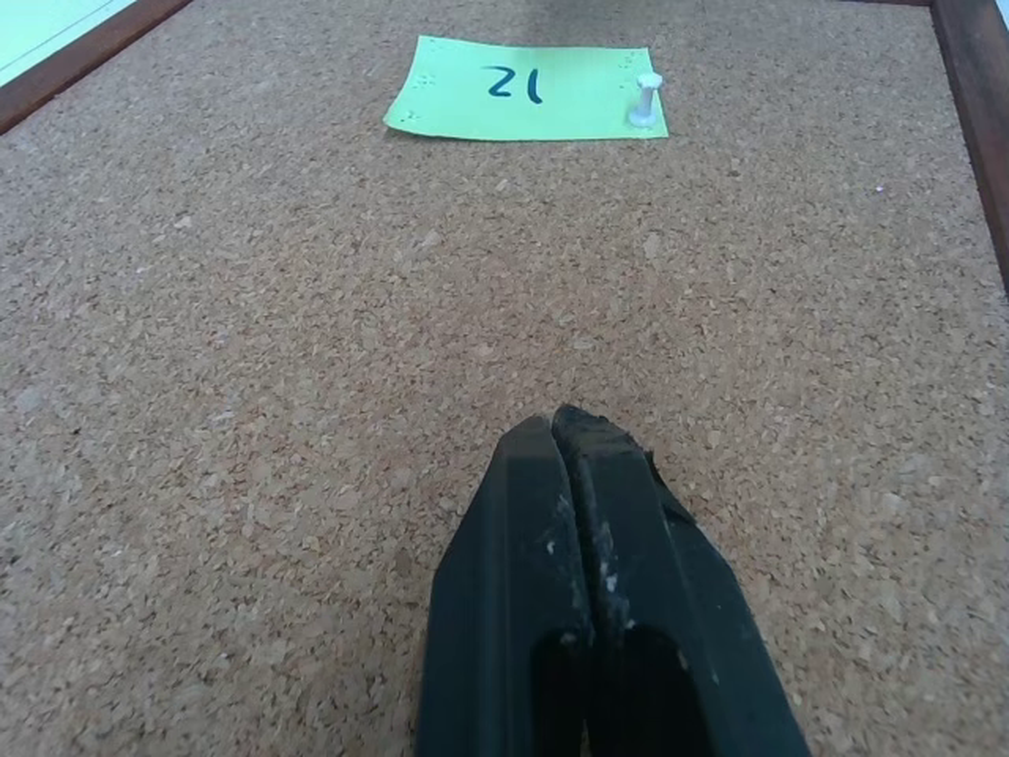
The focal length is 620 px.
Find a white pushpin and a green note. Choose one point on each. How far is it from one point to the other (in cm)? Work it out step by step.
White pushpin: at (642, 117), depth ≈ 16.5 cm
Green note: at (467, 90), depth ≈ 17.9 cm
Gap across the image ≈ 5.0 cm
Depth gap = 17.9 − 16.5 = 1.4 cm
Total distance = √(gap across the image² + depth gap²) = √(5.0² + 1.4²) = 5.2 cm
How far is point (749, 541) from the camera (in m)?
0.09
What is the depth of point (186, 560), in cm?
9.4
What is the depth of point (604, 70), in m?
0.18
